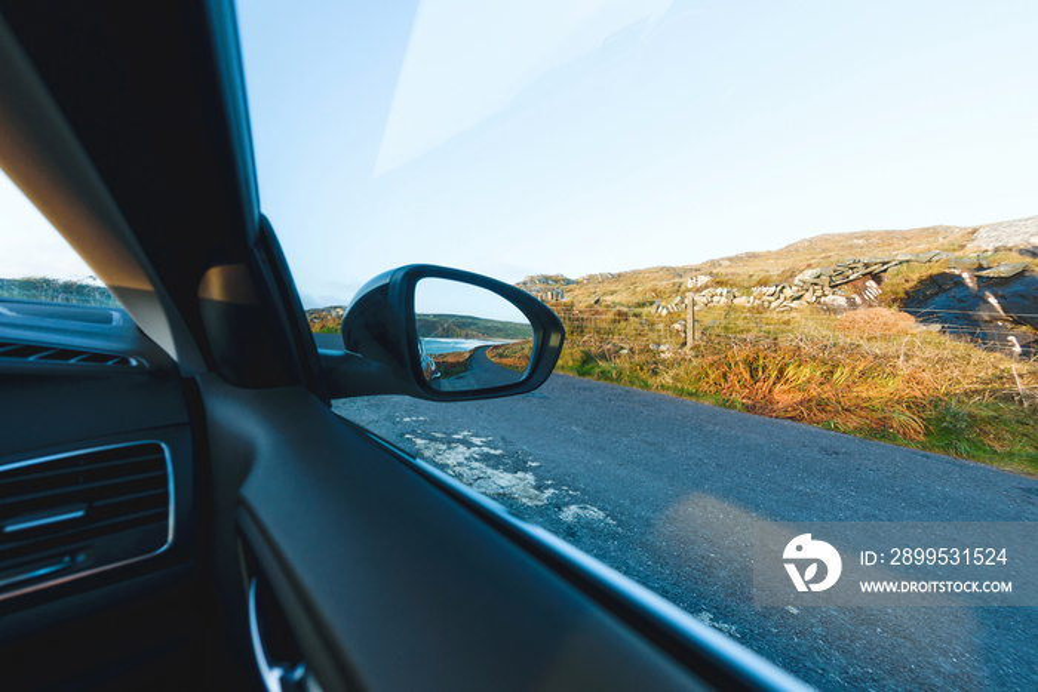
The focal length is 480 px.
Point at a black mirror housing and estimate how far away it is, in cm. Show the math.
Location: (404, 350)
Opposite edges: (321, 353), (564, 335)
Size in pixels = sqrt((564 - 321)**2 + (353 - 335)**2) = 244 px
Physical size ~ 25.0 cm
Distance = focal length * physical size / size in pixels = 480 * 25.0 / 244 = 49.2 cm
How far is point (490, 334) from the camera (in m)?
0.625
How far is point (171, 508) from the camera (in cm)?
45.3
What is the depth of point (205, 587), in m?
0.489
